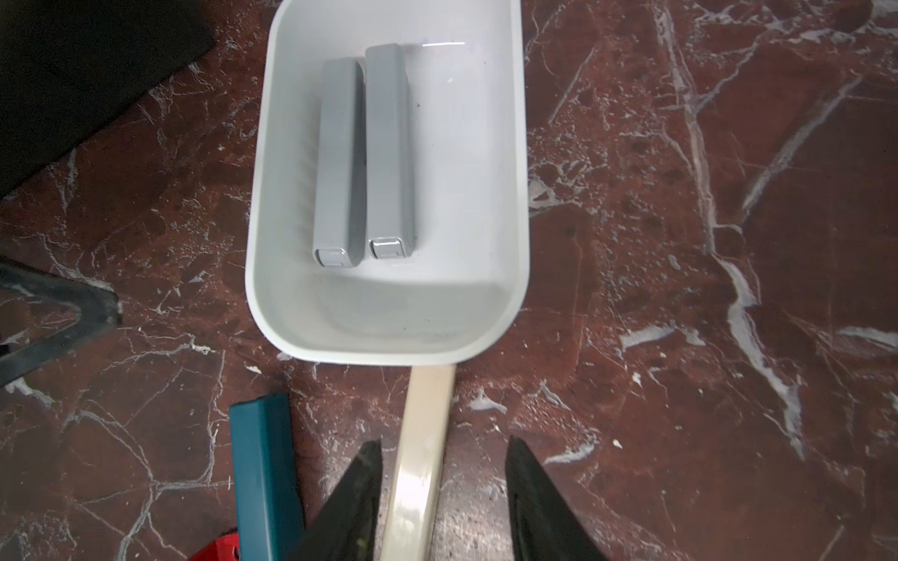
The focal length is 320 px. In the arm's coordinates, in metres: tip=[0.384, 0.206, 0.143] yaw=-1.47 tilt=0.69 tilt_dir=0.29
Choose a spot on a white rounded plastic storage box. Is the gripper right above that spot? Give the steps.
White rounded plastic storage box: pixel (425, 308)
Where the gripper would land: (471, 397)
Gap right in the picture ≈ -0.032 m
Gap up in the picture ≈ 0.058 m
Picture right, in the arm's axes = (cos(yaw), sin(yaw)) = (cos(-1.47), sin(-1.47)) = (0.101, -0.995)
Picture up, in the arm's axes = (-sin(yaw), cos(yaw)) = (0.995, 0.101)
Move = gap right × picture right + gap up × picture up = -0.032 × (0.101, -0.995) + 0.058 × (0.995, 0.101) = (0.054, 0.038) m
New position = tip + move = (0.384, 0.206) + (0.054, 0.038) = (0.438, 0.244) m
Distance to move = √(0.054² + 0.038²) = 0.066 m
Lined up (within 0.02 m)? 0.066 ≥ 0.02, so no
